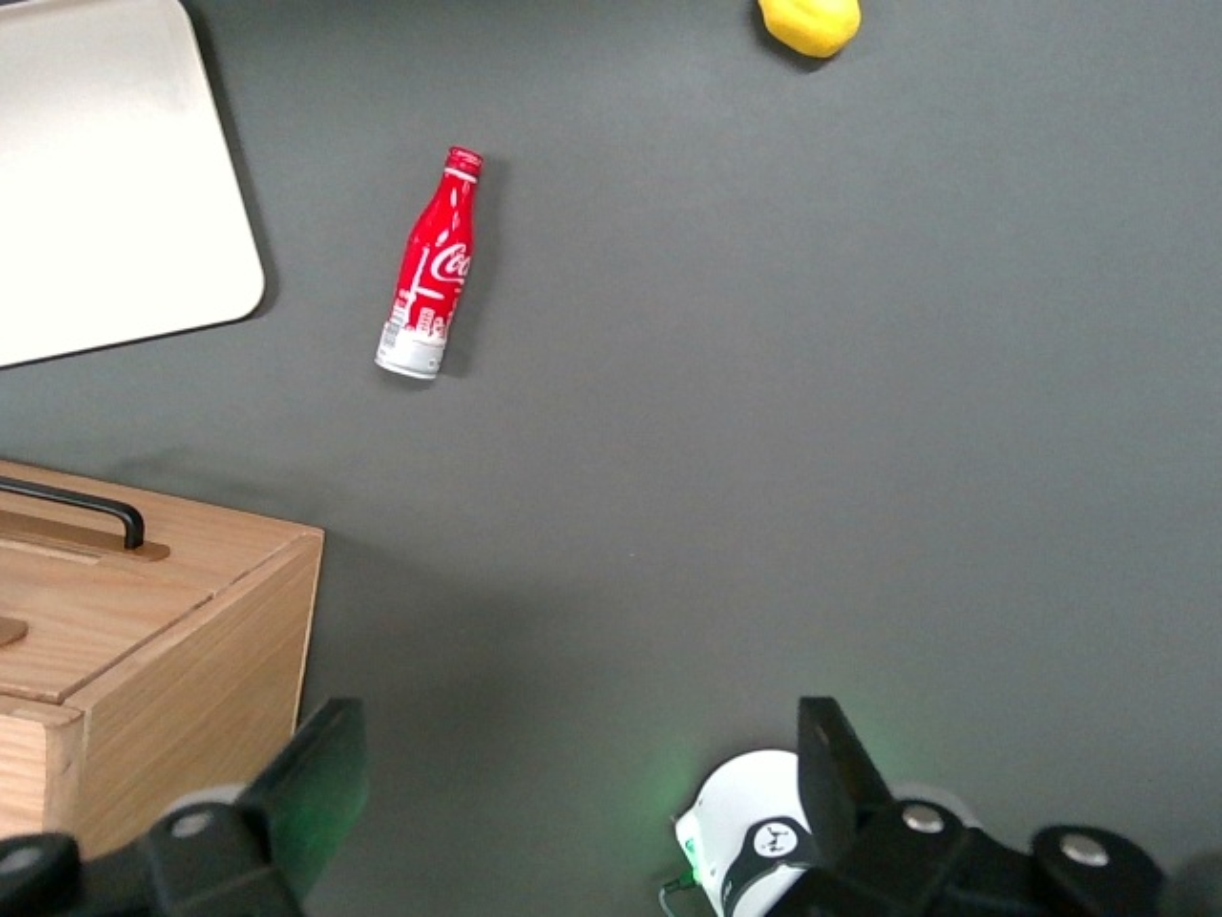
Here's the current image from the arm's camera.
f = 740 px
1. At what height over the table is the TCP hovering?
Approximately 51.5 cm
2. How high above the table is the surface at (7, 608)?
Approximately 23.2 cm
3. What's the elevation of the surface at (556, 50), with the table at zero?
Approximately 0.0 cm
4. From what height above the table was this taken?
Approximately 65.7 cm
